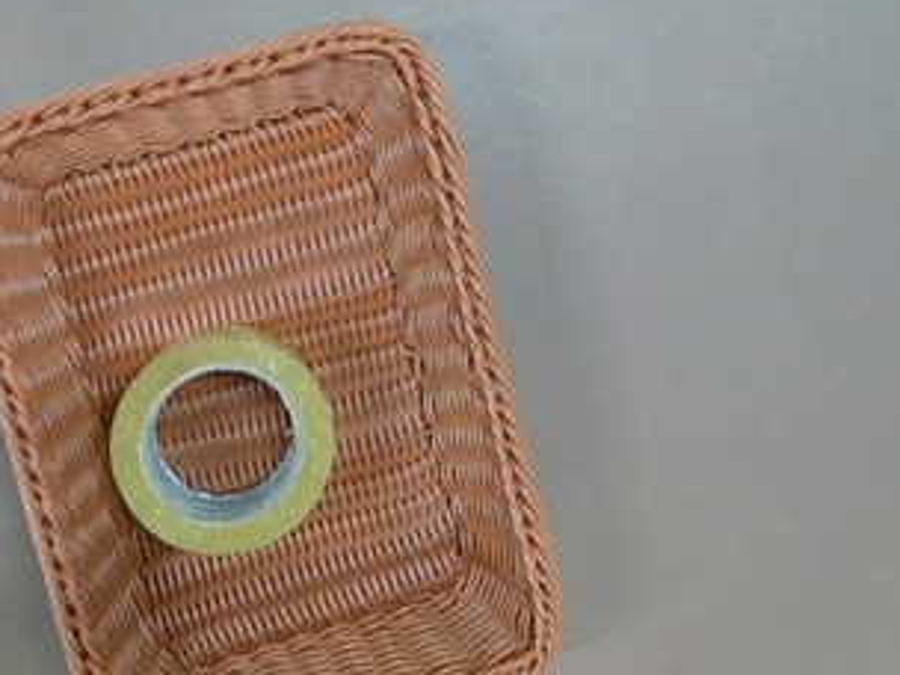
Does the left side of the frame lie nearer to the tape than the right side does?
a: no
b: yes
b: yes
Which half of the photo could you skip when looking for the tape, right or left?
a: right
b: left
a: right
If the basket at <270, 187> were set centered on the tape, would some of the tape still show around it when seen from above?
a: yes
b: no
b: no
